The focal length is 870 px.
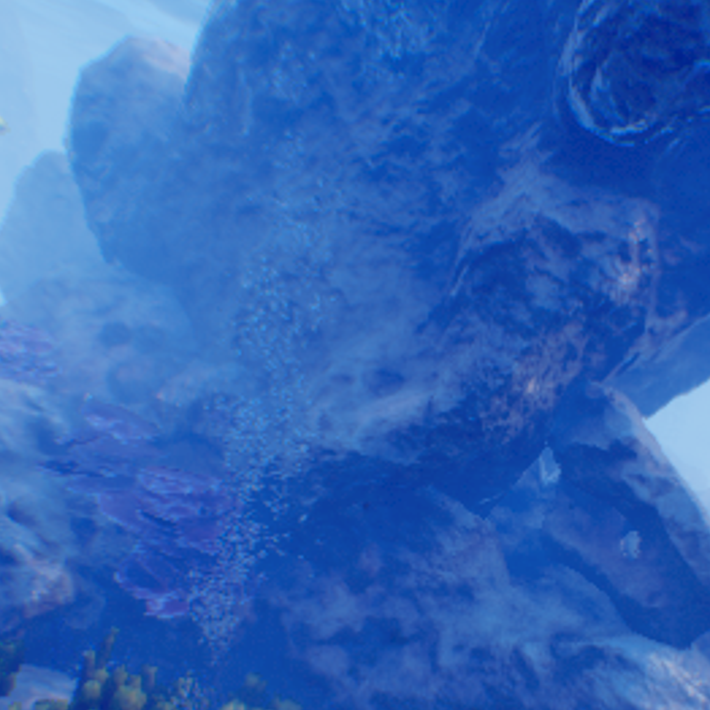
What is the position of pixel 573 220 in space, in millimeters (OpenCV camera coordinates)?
(2403, -1395, 9538)

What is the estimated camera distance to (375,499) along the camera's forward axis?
416 inches

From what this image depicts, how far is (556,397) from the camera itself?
10.2m

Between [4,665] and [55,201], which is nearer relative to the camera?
[4,665]

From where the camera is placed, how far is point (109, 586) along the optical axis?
34.4 feet

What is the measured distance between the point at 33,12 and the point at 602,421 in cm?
4880

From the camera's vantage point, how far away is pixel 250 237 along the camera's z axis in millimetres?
13681

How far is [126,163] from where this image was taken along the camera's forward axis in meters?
16.1

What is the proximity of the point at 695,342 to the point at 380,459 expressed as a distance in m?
5.52

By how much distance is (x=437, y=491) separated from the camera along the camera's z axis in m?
10.6

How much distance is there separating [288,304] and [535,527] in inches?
179

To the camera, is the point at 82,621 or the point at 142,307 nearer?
the point at 82,621

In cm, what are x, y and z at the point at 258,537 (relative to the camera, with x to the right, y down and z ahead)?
(-110, 224, 1055)

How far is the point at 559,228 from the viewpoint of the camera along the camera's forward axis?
9.49 meters

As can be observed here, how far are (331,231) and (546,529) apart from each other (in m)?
4.84

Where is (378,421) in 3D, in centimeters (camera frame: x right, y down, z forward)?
(31, 81, 999)

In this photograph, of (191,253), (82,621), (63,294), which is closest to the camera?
(82,621)

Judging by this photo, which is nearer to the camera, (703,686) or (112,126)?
(703,686)

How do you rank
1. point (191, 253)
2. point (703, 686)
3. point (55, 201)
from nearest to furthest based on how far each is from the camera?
point (703, 686)
point (191, 253)
point (55, 201)

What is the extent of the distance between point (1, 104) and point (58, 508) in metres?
38.7

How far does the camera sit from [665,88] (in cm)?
797

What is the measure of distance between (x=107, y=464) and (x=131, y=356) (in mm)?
3063

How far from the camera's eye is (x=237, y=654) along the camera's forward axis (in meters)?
10.8
